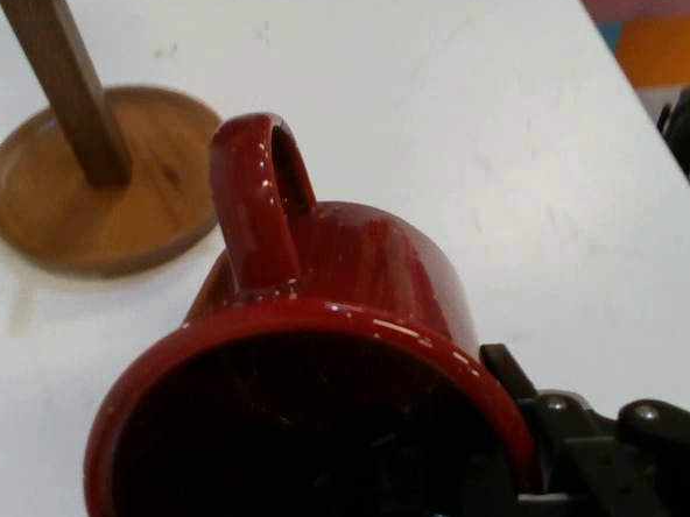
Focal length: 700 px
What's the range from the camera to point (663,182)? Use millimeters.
It's 410mm away.

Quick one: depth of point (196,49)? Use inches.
I'd say 20.4in.

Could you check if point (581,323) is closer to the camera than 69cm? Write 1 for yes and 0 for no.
1

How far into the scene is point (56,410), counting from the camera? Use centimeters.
The depth is 34.9cm.

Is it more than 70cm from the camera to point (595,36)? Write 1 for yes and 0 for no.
0

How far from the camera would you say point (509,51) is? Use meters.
Depth: 0.493m.

